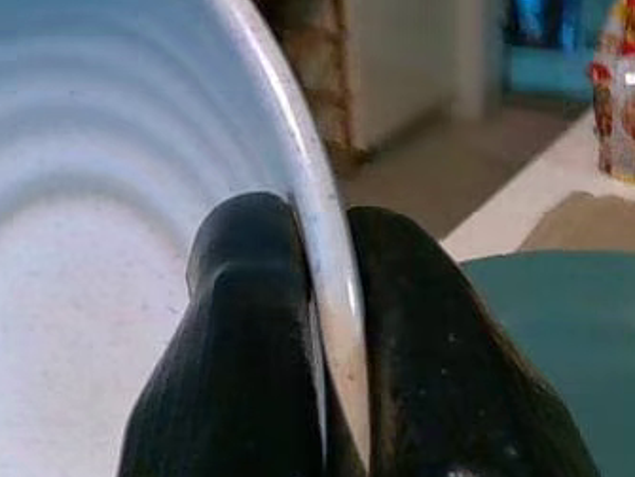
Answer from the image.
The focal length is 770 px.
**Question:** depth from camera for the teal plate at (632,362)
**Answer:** 302 millimeters

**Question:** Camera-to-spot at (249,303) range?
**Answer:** 68 millimeters

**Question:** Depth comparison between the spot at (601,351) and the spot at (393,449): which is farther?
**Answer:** the spot at (601,351)

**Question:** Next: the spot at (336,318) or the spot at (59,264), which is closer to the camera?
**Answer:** the spot at (336,318)

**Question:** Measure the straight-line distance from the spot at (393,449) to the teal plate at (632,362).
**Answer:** 264 millimeters

